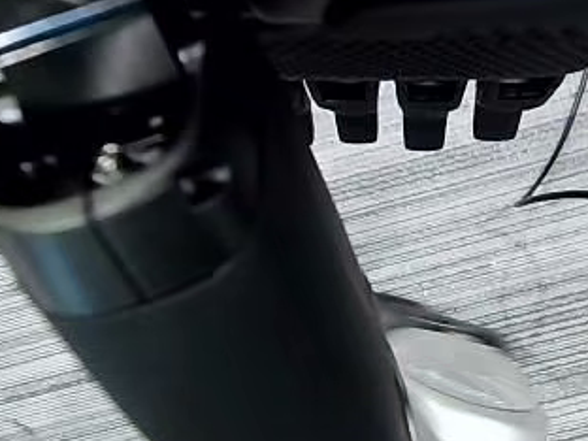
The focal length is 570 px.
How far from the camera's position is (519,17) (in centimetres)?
6.0

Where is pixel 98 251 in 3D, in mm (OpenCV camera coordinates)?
(-19, 3, 59)

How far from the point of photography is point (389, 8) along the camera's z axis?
60 mm

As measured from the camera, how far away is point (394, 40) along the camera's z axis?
68mm

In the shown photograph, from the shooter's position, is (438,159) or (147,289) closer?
(147,289)

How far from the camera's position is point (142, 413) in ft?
0.244

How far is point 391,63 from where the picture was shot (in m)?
0.076

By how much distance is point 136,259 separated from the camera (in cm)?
6.0

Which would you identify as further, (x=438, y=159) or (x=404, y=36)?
(x=438, y=159)

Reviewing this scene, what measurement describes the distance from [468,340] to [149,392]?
0.581m

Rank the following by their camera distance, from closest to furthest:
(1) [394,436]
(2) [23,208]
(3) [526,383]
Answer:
(2) [23,208]
(1) [394,436]
(3) [526,383]

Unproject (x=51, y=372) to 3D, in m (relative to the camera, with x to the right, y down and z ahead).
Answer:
(-0.291, 0.187, 0.743)

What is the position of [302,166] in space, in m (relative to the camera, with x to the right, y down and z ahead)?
(0.001, -0.007, 0.071)

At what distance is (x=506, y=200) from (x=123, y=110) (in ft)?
2.032

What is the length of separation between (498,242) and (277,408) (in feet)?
1.929

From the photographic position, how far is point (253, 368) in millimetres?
71

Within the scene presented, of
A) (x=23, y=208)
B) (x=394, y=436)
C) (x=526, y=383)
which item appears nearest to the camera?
(x=23, y=208)

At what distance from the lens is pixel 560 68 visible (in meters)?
0.073

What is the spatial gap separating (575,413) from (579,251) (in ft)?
0.589

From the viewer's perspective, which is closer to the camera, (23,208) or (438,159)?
(23,208)

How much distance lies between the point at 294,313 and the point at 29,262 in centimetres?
2.8

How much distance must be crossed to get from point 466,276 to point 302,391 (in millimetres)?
575

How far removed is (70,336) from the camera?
68 millimetres
